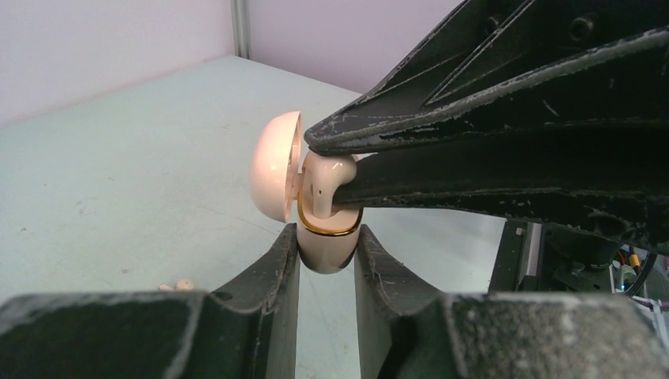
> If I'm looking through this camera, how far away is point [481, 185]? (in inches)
It's about 3.6 in away.
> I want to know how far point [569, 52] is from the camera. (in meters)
I'd estimate 0.089 m.
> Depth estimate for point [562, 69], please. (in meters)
I'd say 0.069 m.
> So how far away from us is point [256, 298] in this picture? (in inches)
That's 2.9 in.
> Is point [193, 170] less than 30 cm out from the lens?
No.
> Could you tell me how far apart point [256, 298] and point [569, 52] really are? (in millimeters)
Somewhere around 101 mm.
